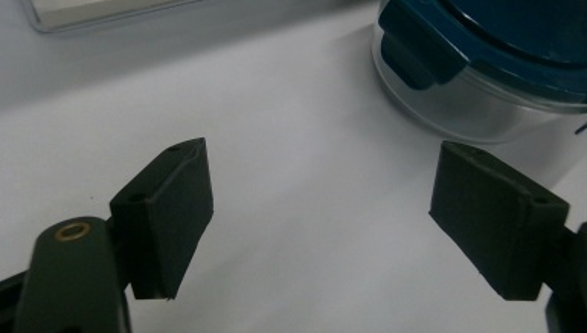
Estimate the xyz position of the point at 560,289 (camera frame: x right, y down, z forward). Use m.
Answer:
(0.058, 0.027, 0.070)

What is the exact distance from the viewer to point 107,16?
199mm

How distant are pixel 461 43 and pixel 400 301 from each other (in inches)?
4.73

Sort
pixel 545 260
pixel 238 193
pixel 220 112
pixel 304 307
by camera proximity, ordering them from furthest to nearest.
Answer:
pixel 220 112
pixel 238 193
pixel 304 307
pixel 545 260

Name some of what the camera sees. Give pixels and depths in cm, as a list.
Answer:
- container (511,32): 15.4 cm

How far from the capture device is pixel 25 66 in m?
0.17

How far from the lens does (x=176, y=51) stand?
0.661 feet

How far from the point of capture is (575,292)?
0.07 metres

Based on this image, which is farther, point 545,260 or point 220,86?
point 220,86

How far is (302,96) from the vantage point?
0.20 m

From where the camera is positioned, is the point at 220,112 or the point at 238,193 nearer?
the point at 238,193

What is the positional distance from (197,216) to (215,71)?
0.428 feet

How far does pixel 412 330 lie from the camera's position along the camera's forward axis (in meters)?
0.14

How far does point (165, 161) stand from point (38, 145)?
0.352 ft

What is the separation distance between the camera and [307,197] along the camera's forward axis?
16.8 centimetres

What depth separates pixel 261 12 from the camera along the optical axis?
0.24 meters

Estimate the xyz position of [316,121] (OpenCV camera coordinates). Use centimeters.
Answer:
(1.4, -2.6, 19.5)

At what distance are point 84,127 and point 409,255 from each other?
172 mm
